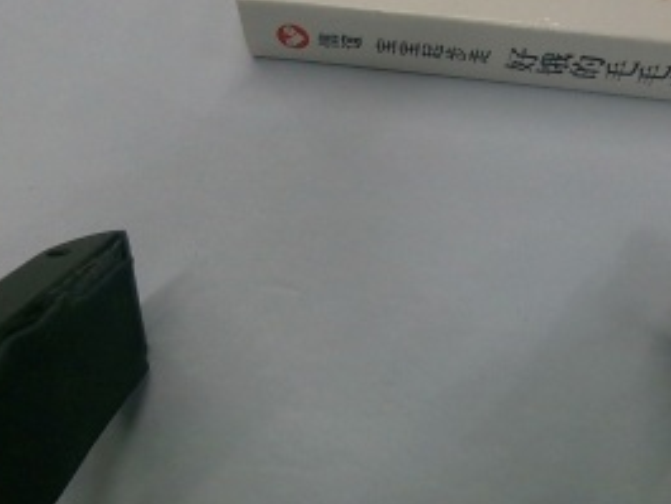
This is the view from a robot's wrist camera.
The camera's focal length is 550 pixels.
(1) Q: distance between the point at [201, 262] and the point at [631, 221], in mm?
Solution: 82 mm.
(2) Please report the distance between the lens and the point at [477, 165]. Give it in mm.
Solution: 108 mm.
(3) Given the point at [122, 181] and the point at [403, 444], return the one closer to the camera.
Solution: The point at [403, 444].
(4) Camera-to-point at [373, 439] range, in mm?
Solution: 89 mm.
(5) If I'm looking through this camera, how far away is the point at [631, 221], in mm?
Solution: 102 mm.
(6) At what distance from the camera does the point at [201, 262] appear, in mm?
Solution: 103 mm.
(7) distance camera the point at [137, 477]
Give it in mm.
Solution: 89 mm.
